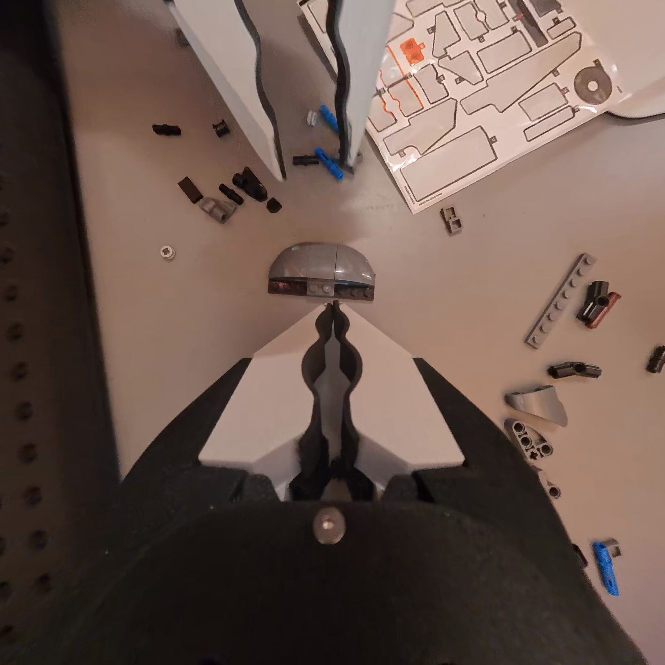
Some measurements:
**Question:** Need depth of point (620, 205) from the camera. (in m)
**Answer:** 0.17

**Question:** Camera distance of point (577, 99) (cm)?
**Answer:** 17

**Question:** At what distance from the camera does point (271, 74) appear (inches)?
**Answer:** 7

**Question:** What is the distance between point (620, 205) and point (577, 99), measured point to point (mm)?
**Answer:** 70

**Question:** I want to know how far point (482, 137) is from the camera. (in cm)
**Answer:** 17

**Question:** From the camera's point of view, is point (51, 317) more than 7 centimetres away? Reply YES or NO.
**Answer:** YES.

